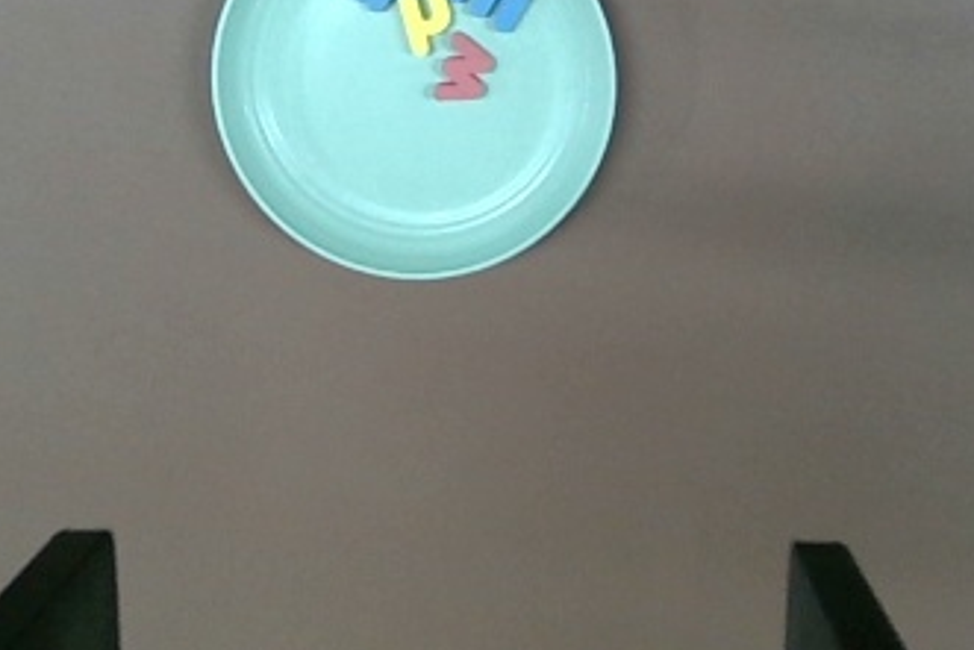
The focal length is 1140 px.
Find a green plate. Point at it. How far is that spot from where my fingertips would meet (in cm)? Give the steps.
Where the fingertips would meet: at (455, 596), depth ≈ 16.4 cm
Green plate: at (395, 175), depth ≈ 59.2 cm
Forward = object depth - fingertip depth = 59.2 - 16.4 = 42.8 cm
Right of the fingertips ≈ -5.8 cm
Down from the fingertips ≈ -5.7 cm
Straight-line distance = √(forward² + right² + down²) = √(42.8² + (-5.8)² + (-5.7)²) = 43.6 cm
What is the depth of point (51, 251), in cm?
60.7
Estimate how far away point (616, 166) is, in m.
0.599
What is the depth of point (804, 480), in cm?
64.4
